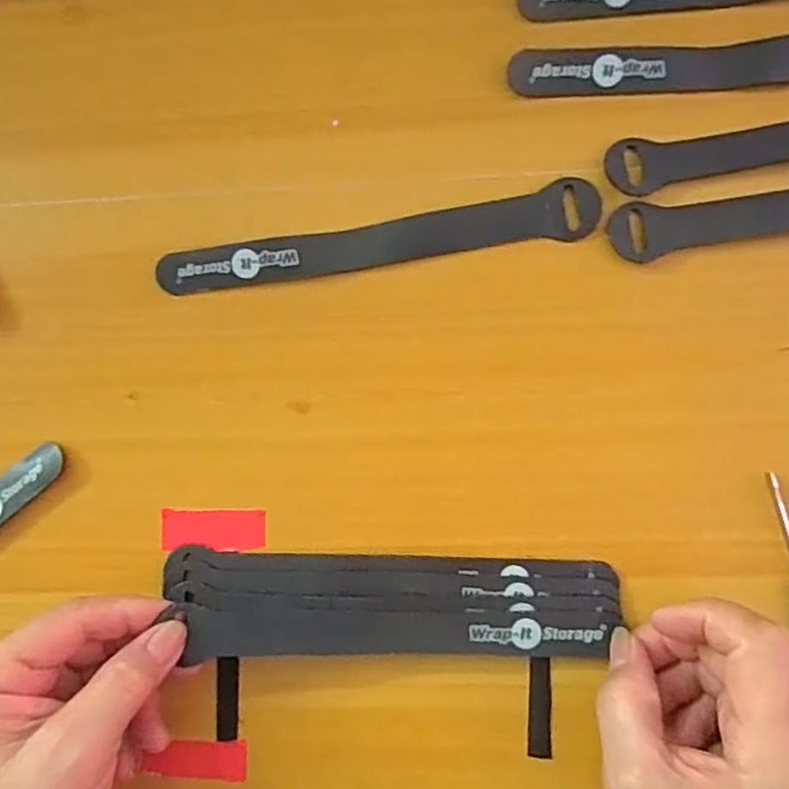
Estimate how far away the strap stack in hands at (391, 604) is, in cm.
29.6
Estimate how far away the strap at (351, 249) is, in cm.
29.9
